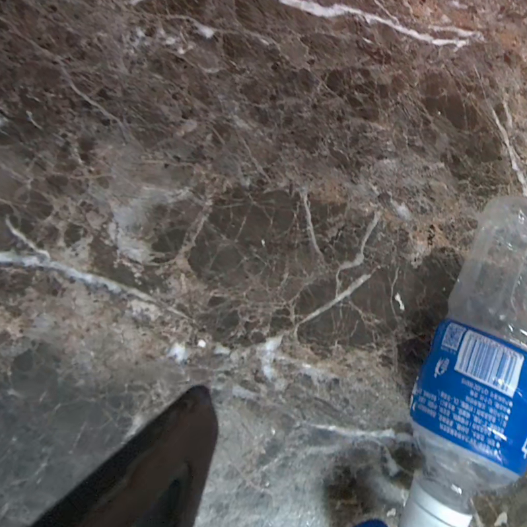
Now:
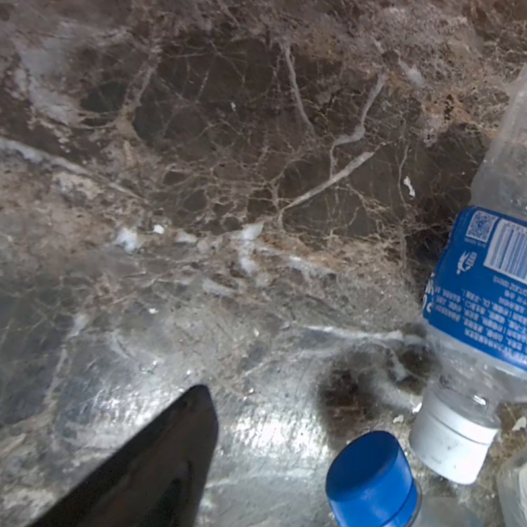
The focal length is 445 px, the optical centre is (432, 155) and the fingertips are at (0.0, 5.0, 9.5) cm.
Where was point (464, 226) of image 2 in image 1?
[441, 336]
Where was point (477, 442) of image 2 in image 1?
[454, 526]
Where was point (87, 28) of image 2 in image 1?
[161, 190]
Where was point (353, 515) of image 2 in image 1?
out of view
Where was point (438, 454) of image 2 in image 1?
out of view
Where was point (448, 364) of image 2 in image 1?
[432, 459]
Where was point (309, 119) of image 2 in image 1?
[320, 250]
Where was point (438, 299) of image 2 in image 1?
[420, 399]
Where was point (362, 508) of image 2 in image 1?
out of view
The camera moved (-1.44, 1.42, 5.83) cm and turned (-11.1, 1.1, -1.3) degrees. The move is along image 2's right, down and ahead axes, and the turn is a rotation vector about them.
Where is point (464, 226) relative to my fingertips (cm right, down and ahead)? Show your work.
In image 1: (441, 336)
Lens distortion: small
Without the rotation = (441, 336) rotated by (11.1, -1.1, 1.3) degrees = (429, 242)
Parallax in x = 429 - 464 = -35 px
Pixels from centre = 429 - 432 = -3 px
Depth = (focal length * move right - pixels from centre * move ahead) / parallax = (445 * (-1.44) - (-3) * 5.83) / (-35) = (-640.8 - (-17.49)) / (-35) = -623.31 / (-35) = 17.8 cm
Right of the camera: about 1.3 cm
Down from the camera: about 2.6 cm
From the fingertips = (right, down, depth) - fingertips = (1.3, 2.6, 17.8) - (0.0, 5.0, 9.5) = (1.3, -2.4, 8.3) cm
Is that point where the fingertips would close? no
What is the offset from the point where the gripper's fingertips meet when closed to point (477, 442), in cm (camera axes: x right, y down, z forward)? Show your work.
In image 1: (454, 526)
Lens distortion: small, but non-square pixels can throw off triangulation
Estimated depth: about 16.6 cm
Right of the camera: about 1.7 cm
Down from the camera: about 10.0 cm
From the fingertips = (right, down, depth) - fingertips = (1.7, 10.0, 16.6) - (0.0, 5.0, 9.5) = (1.7, 5.0, 7.1) cm
Is that point where the fingertips would close? no
